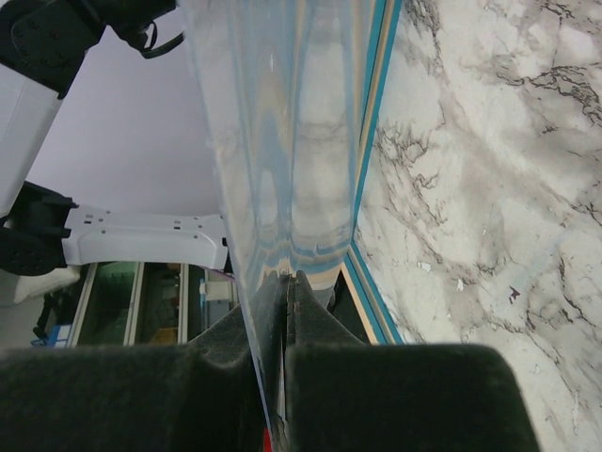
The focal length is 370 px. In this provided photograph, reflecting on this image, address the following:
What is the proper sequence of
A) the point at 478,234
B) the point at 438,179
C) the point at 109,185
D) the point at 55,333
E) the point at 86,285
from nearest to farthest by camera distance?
the point at 478,234, the point at 438,179, the point at 109,185, the point at 55,333, the point at 86,285

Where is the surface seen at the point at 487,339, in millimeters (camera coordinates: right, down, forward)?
(110, 66, 218)

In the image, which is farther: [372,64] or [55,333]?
[55,333]

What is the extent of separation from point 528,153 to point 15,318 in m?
3.097

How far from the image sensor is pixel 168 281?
108.37 inches

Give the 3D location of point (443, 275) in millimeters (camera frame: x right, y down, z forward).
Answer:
(99, 33, 259)

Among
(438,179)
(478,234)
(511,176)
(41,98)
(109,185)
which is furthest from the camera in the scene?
(109,185)

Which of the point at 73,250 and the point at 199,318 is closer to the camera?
the point at 73,250

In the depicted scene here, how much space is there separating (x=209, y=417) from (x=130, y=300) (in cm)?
278.7

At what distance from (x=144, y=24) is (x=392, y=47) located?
0.214 m

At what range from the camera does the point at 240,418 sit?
2.24 inches

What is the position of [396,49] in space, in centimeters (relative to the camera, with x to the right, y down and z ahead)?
(7.7, -14.9, 30.4)

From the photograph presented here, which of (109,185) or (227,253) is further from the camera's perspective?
(109,185)

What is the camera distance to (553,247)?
0.170m

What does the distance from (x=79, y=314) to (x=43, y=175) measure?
6.751ft

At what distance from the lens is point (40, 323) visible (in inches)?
93.40

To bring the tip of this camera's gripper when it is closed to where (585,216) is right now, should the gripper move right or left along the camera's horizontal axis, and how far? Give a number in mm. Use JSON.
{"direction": "right", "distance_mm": 125}

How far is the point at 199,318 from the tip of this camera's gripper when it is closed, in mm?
2492

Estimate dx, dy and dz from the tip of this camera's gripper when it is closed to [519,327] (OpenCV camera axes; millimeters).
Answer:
(120, 33, 44)

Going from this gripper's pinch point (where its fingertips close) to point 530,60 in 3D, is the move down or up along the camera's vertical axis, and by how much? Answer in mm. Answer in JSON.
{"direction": "up", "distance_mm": 100}

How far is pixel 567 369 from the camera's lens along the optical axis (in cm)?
16.7

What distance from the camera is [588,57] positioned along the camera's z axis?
0.488 feet

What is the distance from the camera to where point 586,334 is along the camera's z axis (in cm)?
15.7

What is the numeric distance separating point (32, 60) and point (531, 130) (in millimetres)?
354

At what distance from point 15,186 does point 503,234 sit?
17.35 inches

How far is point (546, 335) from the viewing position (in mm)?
177

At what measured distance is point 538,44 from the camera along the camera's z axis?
0.559ft
